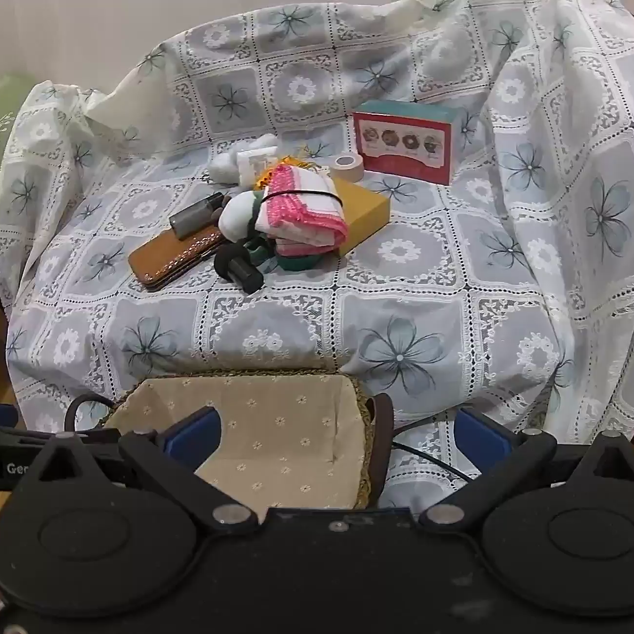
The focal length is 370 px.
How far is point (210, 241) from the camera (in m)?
0.38
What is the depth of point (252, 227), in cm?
35.4
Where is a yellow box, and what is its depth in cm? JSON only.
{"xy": [365, 210], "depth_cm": 37.1}
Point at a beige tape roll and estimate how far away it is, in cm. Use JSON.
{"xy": [349, 166], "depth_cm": 46.5}
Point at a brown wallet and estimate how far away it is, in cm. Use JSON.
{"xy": [162, 258], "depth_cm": 36.7}
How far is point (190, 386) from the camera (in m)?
0.34
